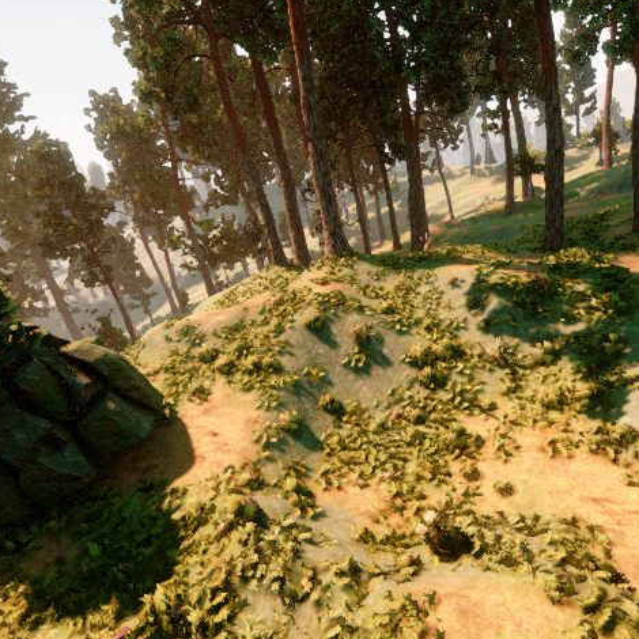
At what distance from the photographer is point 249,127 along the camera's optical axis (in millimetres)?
55373

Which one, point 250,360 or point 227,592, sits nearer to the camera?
point 227,592

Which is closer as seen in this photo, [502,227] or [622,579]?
[622,579]

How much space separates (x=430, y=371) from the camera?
1227cm

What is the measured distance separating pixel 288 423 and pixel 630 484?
7.41 meters

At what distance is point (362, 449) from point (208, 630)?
18.3 feet

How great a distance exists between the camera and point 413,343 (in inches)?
539

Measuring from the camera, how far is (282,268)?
1187 inches

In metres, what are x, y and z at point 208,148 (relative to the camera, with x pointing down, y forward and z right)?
(-18.54, 48.07, -11.93)

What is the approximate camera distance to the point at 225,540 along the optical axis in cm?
766

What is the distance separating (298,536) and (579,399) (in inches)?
293

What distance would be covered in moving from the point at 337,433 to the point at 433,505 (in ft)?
11.7

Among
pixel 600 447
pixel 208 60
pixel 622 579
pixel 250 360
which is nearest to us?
pixel 622 579

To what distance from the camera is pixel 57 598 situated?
298 inches

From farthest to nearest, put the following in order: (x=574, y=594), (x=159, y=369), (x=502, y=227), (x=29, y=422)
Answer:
(x=502, y=227) > (x=159, y=369) > (x=29, y=422) > (x=574, y=594)

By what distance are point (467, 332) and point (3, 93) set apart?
276ft

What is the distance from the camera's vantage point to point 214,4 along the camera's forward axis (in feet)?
93.3

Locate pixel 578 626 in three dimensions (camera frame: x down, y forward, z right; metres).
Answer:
(3.71, 5.10, 3.14)

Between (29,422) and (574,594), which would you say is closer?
(574,594)

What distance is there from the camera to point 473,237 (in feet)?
128

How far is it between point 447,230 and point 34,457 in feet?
140

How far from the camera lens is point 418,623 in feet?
18.2

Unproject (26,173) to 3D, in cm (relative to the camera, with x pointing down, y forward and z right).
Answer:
(-2163, 6671, -4324)
